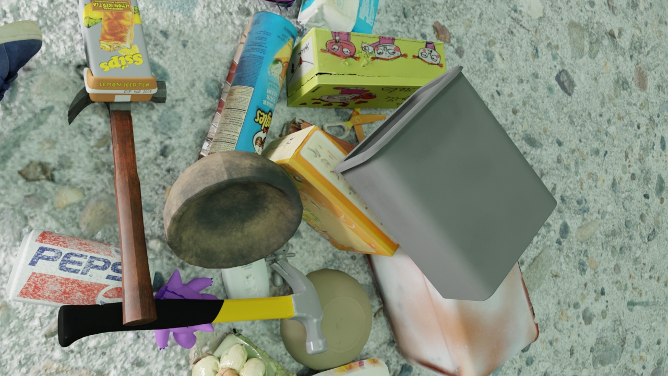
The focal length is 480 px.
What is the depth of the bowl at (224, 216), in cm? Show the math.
Edges: (164, 209), (303, 209)
Actual span across the line of sight: about 16.8 cm
Span in pixels = 303 - 164 = 139 px
Depth = focal length * actual span / span in pixels = 480 * 16.8 / 139 = 58.0 cm
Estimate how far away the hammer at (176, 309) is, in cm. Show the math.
Edges: (60, 308), (322, 314)
Actual span across the line of sight: about 31.1 cm
Span in pixels = sqrt((322 - 60)^2 + (314 - 308)^2) = 262 px
Depth = focal length * actual span / span in pixels = 480 * 31.1 / 262 = 57.0 cm
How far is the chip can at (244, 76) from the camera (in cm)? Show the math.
Edges: (279, 14), (230, 150)
Actual span across the line of sight: about 19.6 cm
Span in pixels = sqrt((279 - 230)^2 + (150 - 14)^2) = 145 px
Depth = focal length * actual span / span in pixels = 480 * 19.6 / 145 = 64.9 cm
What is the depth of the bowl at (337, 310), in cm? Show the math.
Edges: (326, 268), (326, 370)
Actual span across the line of sight: about 15.2 cm
Span in pixels = 370 - 268 = 102 px
Depth = focal length * actual span / span in pixels = 480 * 15.2 / 102 = 71.5 cm
